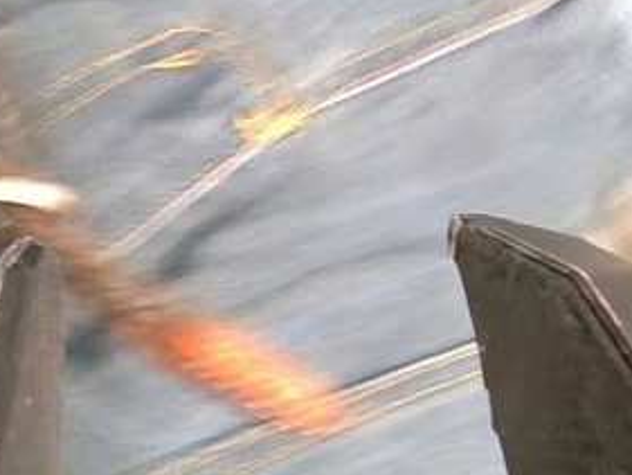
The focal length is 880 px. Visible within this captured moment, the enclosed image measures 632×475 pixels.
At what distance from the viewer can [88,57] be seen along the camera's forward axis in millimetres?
227

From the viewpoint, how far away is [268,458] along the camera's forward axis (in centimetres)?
23.1

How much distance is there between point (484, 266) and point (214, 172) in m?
0.145

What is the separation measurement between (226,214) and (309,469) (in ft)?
0.230

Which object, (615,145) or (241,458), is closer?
(241,458)

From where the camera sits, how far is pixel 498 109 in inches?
11.59

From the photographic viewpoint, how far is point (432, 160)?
0.276m

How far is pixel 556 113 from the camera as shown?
308 mm

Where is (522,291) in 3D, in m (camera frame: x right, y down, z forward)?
(0.020, 0.005, 0.091)

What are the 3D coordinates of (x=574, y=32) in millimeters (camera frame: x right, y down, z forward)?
(88, -71, 321)

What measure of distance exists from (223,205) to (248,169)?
13mm

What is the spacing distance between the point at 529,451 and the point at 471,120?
0.665 feet

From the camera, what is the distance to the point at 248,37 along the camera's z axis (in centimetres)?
25.2

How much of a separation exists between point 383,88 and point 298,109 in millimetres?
31

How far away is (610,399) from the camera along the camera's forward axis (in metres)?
0.075

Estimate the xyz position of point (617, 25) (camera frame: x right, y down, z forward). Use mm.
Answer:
(106, -76, 334)

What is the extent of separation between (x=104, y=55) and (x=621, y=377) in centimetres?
18.5

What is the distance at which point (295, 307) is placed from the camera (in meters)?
0.242

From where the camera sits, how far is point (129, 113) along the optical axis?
0.750 ft
